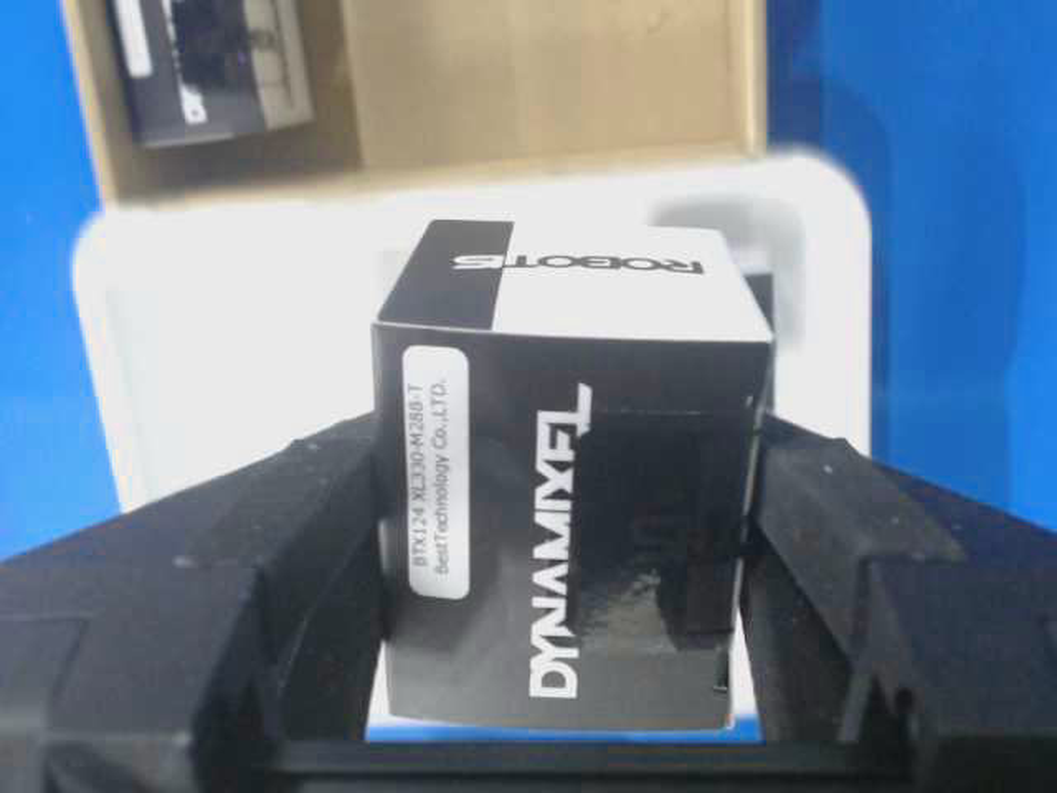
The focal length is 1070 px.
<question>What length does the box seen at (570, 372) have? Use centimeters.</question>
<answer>7.4 centimeters.</answer>
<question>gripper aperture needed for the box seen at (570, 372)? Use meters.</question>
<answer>0.044 meters.</answer>
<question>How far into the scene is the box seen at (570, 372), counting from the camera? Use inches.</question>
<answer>4.9 inches.</answer>
